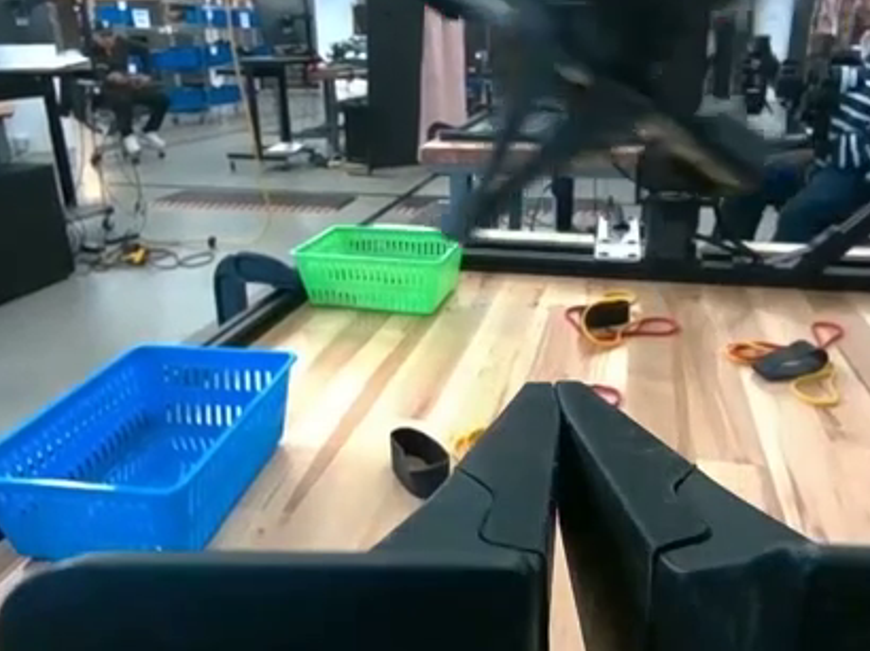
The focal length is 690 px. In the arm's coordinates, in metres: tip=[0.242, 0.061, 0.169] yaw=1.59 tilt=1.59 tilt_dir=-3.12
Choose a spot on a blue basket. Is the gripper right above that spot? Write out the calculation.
Blue basket: pixel (60, 495)
Going straight down, the gripper lands: below the picture
Offset right in the picture ≈ -0.212 m
Offset up in the picture ≈ 0.164 m
Picture right, in the arm's axes = (cos(yaw), sin(yaw)) = (cos(1.59), sin(1.59)) = (-0.019, 1.000)
Picture up, in the arm's axes = (-sin(yaw), cos(yaw)) = (-1.000, -0.019)
Move = offset right * picture right + offset up * picture up = -0.212 * (-0.019, 1.000) + 0.164 * (-1.000, -0.019) = (-0.160, -0.215) m
New position = tip + move = (0.242, 0.061) + (-0.160, -0.215) = (0.082, -0.154) m
Length of the move = sqrt((-0.160)^2 + (-0.215)^2) = 0.268 m
Lined up (within 0.02 m)? 0.268 >= 0.02, so no
